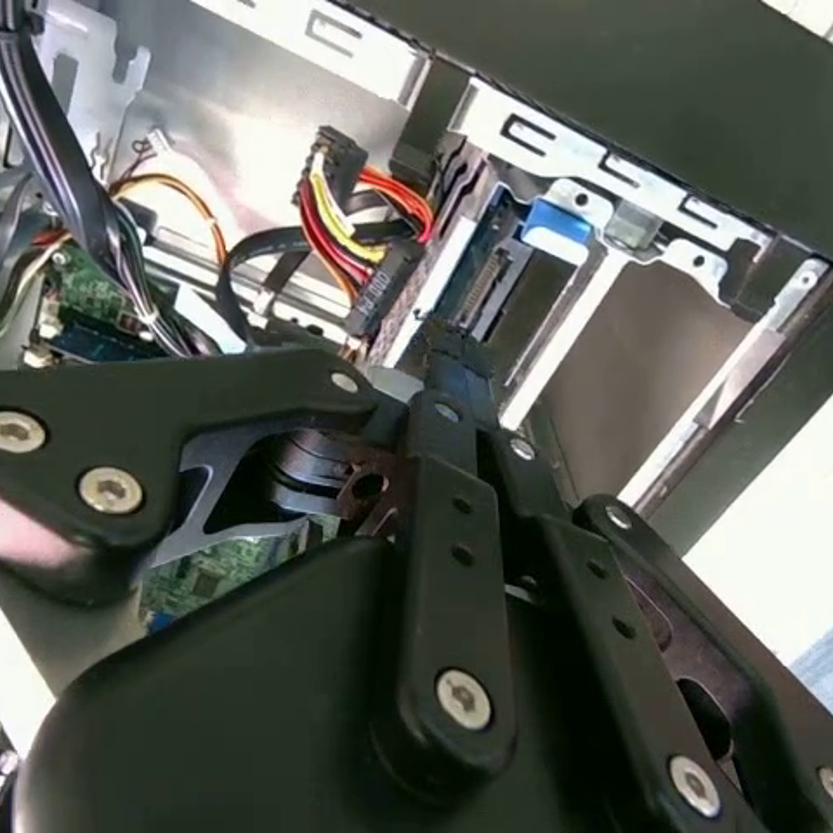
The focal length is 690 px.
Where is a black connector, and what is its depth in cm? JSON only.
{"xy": [398, 268], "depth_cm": 15.2}
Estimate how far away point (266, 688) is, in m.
0.063
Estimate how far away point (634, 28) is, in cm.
13.7
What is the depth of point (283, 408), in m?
0.101
